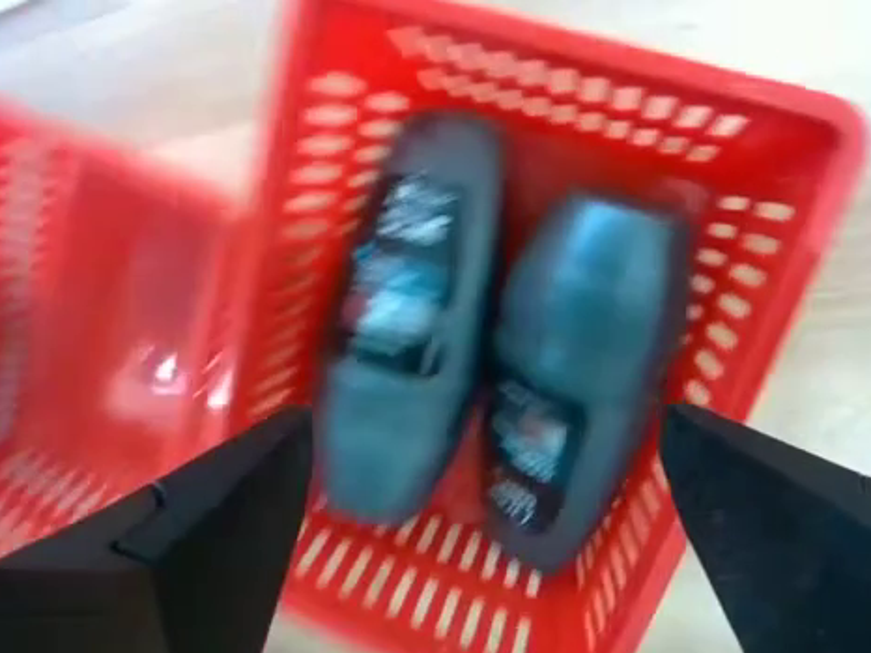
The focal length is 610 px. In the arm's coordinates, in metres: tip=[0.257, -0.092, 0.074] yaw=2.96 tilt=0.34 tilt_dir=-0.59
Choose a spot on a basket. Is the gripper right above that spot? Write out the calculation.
Basket: pixel (619, 115)
Spot straight below the gripper: (538, 381)
Error right in the image: about 0.013 m
Error up in the image: about 0.061 m
Image right, in the arm's axes = (cos(yaw), sin(yaw)) = (cos(2.96), sin(2.96)) = (-0.984, 0.181)
Image up, in the arm's axes = (-sin(yaw), cos(yaw)) = (-0.181, -0.984)
Move = error right * image right + error up * image up = 0.013 * (-0.984, 0.181) + 0.061 * (-0.181, -0.984) = (-0.024, -0.058) m
New position = tip + move = (0.257, -0.092) + (-0.024, -0.058) = (0.233, -0.150) m
Distance to move = sqrt((-0.024)^2 + (-0.058)^2) = 0.063 m
Lined up (within 0.02 m)? 0.063 >= 0.02, so no
